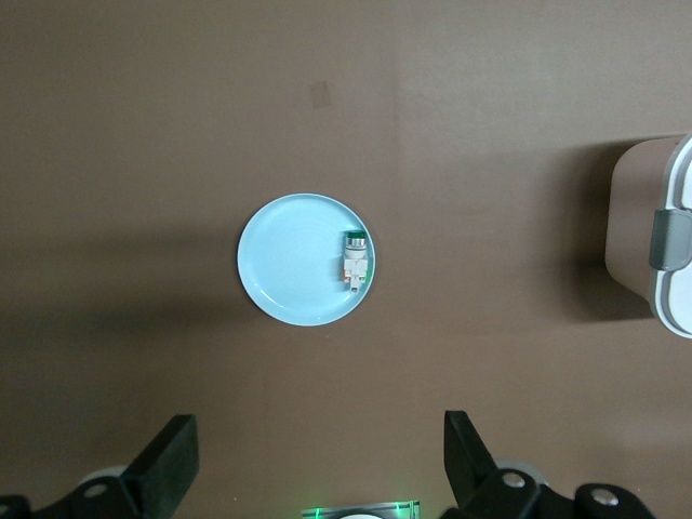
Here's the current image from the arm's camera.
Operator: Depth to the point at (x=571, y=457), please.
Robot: ~67.8 cm
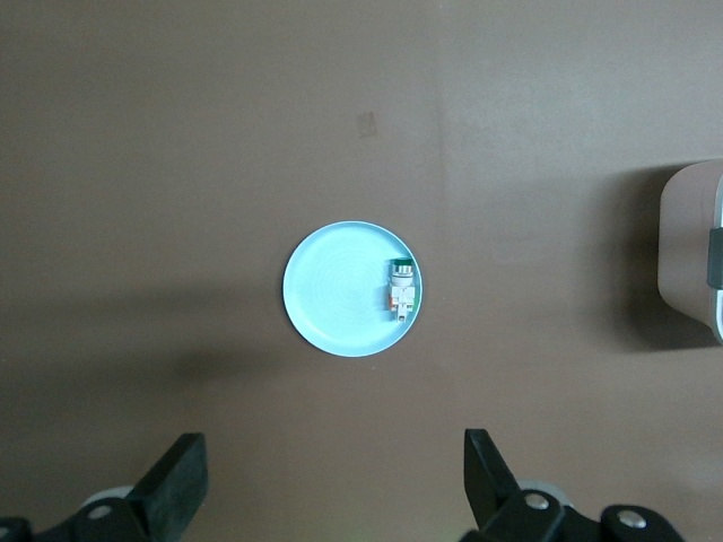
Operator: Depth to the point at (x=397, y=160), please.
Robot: ~57.0 cm
